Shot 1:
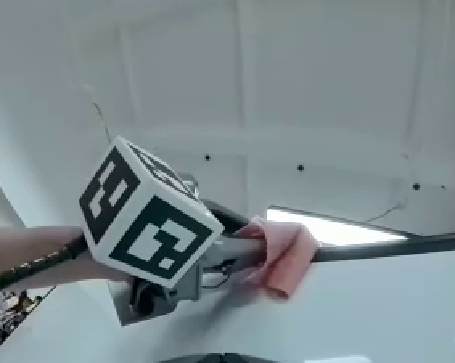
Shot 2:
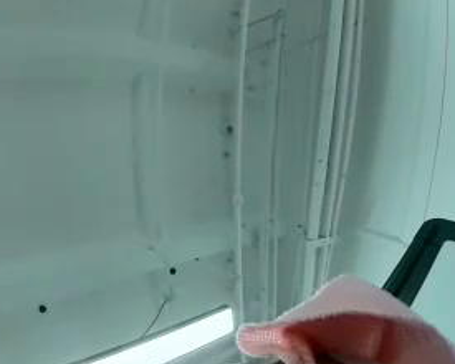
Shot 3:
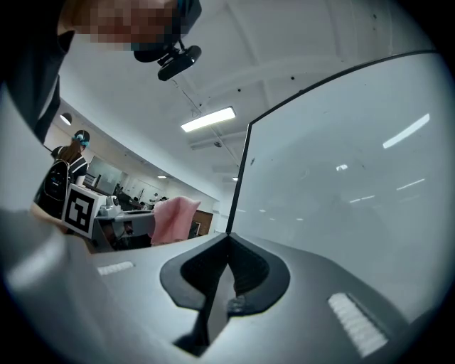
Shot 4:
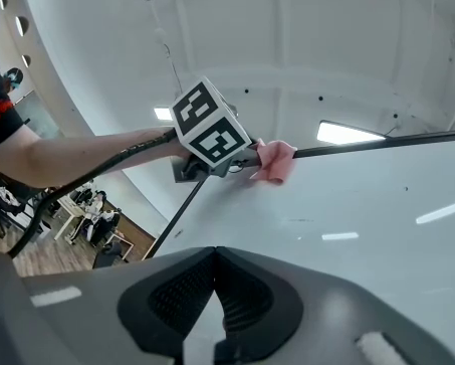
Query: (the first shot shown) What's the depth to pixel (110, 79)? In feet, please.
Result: Close to 9.6 ft.
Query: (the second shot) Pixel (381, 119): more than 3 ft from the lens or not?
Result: yep
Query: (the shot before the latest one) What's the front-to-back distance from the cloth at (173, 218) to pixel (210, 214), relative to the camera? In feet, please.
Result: Looks like 17.6 ft.
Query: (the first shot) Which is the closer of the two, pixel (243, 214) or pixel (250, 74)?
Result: Pixel (250, 74), it seems.
